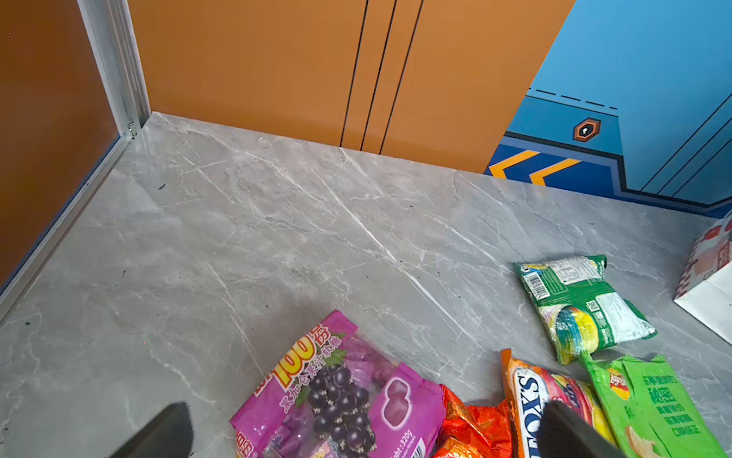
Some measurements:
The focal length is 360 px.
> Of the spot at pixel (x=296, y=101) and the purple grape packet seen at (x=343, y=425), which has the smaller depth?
The purple grape packet seen at (x=343, y=425).
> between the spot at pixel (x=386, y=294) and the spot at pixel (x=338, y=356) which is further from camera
The spot at pixel (x=386, y=294).
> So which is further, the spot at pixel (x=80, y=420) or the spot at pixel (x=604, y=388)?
The spot at pixel (x=604, y=388).
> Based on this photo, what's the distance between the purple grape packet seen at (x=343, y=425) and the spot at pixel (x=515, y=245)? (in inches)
About 15.3 inches.
